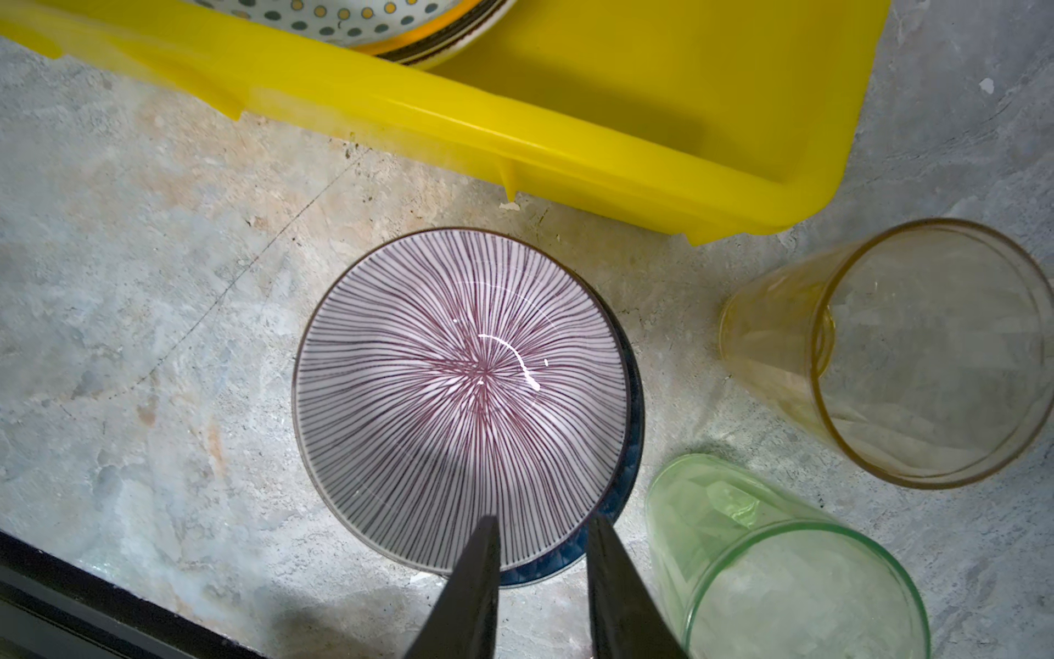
Depth reading at the green cup at (770, 570)?
12.4 cm.
How wide does the purple-striped bowl at (461, 393) measure?
11.9 cm.
Now determine: the purple-striped bowl at (461, 393) or the blue bowl at (632, 456), which is farther from the camera?
The purple-striped bowl.
Give me the range from the camera to the yellow bin at (570, 143).
11.1 cm.
